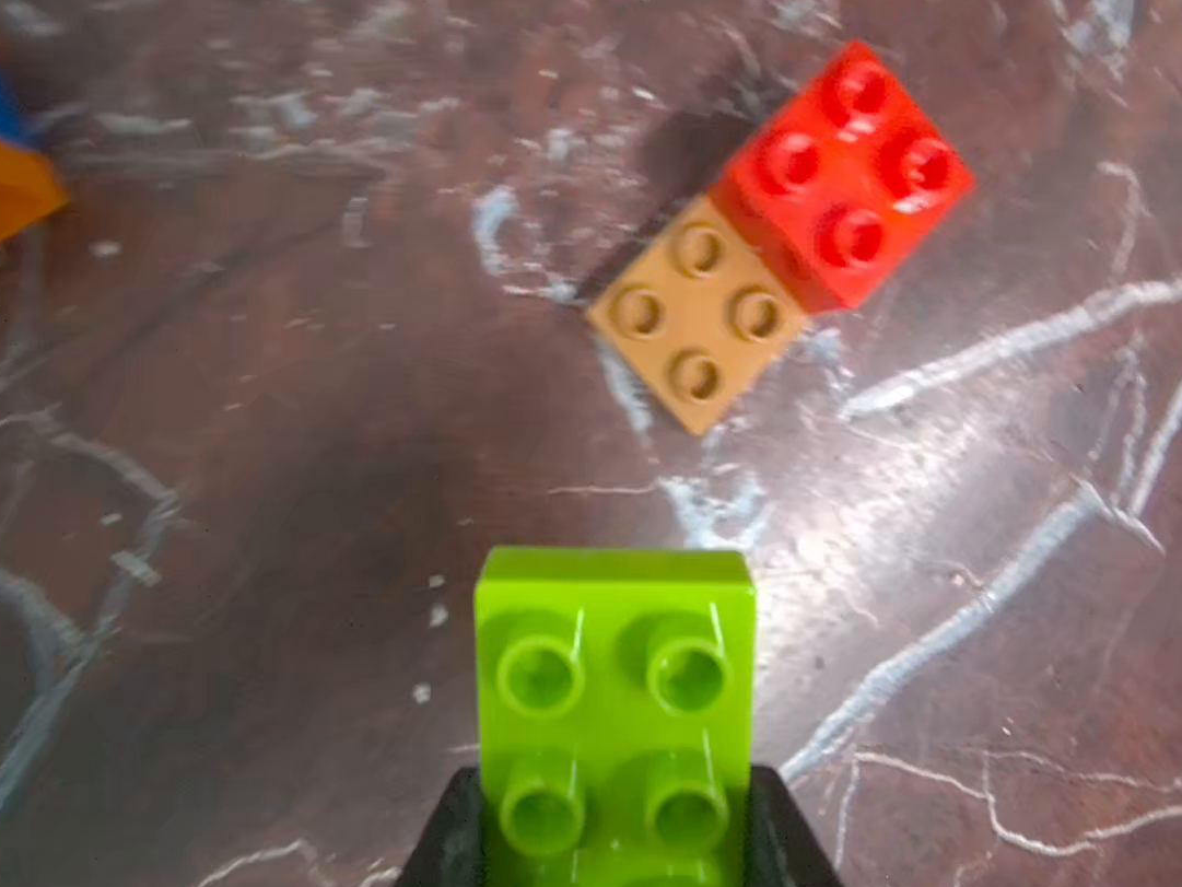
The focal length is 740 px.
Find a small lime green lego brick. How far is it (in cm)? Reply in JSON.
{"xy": [609, 637], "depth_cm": 8.0}
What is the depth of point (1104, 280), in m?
0.162
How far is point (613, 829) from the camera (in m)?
0.083
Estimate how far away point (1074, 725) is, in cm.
16.4
